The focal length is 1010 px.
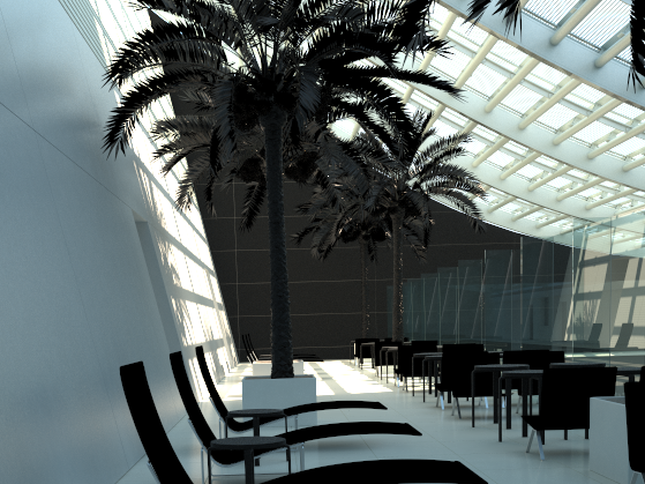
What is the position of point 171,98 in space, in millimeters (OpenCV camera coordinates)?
(-5611, -5146, 39077)

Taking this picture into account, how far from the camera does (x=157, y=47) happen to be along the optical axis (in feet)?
42.6

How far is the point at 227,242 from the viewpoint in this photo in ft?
127

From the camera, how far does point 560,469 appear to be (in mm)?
8847

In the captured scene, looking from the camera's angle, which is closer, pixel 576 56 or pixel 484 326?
pixel 576 56

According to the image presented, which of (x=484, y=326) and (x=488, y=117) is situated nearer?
(x=484, y=326)

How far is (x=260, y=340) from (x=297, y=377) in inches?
962

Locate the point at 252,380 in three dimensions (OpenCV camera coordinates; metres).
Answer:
(-0.94, 1.83, 13.37)

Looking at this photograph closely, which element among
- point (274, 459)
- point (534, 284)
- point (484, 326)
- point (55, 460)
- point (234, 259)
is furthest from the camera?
point (234, 259)

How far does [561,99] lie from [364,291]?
44.2 feet

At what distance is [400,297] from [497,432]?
607 inches

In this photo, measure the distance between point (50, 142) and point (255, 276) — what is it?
28.4 metres

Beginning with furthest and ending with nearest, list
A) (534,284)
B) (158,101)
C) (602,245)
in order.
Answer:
(158,101), (534,284), (602,245)

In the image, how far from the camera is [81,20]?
16.2 m

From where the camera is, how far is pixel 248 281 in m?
38.7

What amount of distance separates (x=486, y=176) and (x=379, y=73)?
18.8m

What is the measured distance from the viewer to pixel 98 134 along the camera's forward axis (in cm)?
1444

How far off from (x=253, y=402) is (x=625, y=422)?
21.1 ft

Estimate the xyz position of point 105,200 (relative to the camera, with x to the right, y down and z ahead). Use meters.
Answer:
(-2.78, -0.51, 13.25)

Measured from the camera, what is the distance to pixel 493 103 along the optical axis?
1012 inches

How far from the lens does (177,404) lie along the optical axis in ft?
48.5

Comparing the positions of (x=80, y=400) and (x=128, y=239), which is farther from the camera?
(x=128, y=239)

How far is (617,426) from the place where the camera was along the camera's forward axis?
8078 millimetres
